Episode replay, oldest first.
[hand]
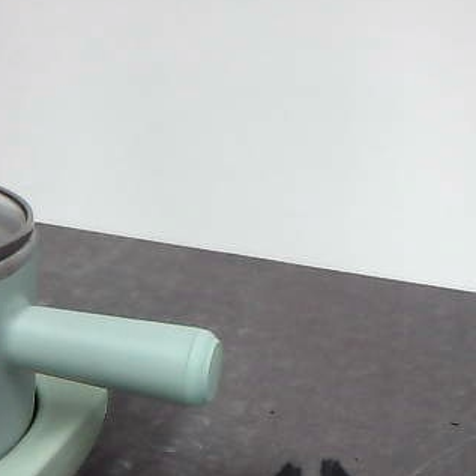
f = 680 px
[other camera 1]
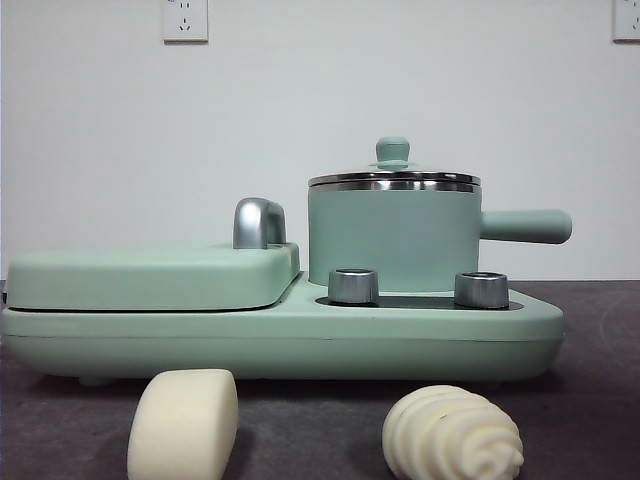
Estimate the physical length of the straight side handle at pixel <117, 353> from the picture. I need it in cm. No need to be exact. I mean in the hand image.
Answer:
8 centimetres
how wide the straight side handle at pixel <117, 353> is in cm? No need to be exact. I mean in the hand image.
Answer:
3 centimetres
